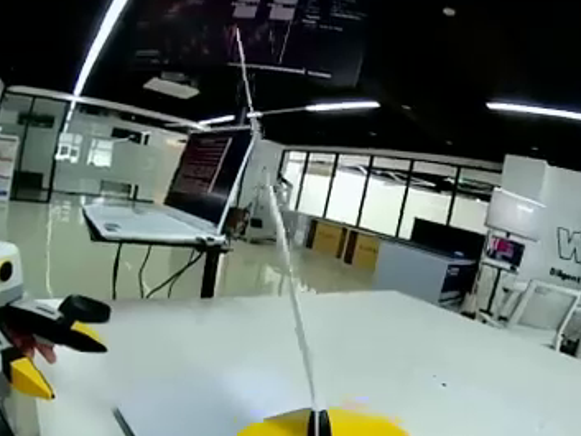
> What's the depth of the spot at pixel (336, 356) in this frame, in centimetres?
59.0 cm from the camera.
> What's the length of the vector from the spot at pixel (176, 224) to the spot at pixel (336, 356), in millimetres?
Best guess: 439 mm.
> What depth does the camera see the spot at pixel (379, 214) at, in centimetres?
The camera is 578.4 cm from the spot at pixel (379, 214).
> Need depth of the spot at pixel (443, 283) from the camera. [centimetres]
It's 427.5 cm away.
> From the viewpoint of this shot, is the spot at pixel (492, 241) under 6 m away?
Yes.
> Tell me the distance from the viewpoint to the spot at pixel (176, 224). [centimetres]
Around 74.4 cm.
